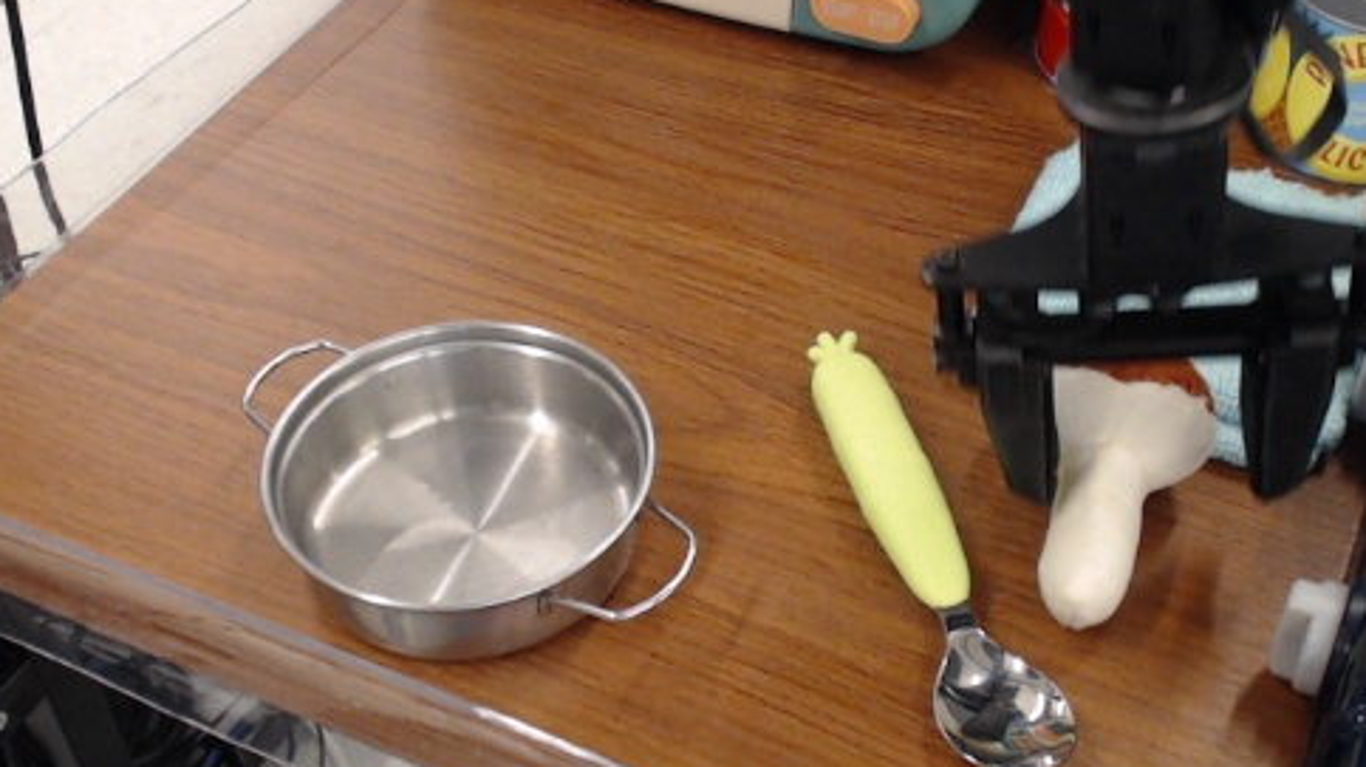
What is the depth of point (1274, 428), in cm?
40.4
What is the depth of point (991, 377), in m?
0.40
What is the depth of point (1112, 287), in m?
0.39
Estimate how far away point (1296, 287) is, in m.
0.39
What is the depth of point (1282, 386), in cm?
39.5
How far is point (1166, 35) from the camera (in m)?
0.34
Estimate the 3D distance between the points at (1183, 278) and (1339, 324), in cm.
3.7
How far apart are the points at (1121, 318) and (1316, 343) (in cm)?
4.4
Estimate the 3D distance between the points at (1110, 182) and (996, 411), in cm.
6.5
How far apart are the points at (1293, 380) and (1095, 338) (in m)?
0.05
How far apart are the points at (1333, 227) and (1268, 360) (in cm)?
3.4
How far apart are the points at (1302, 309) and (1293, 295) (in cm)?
0.4
